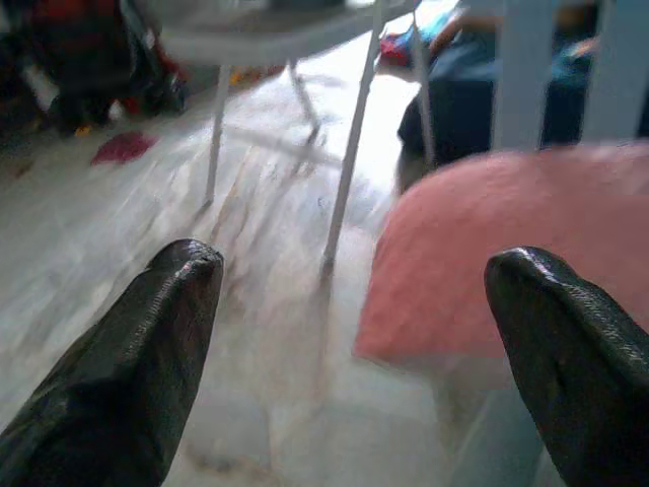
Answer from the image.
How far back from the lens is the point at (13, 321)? 86.5 centimeters
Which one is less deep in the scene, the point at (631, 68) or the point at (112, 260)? the point at (631, 68)
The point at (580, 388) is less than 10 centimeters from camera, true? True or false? true
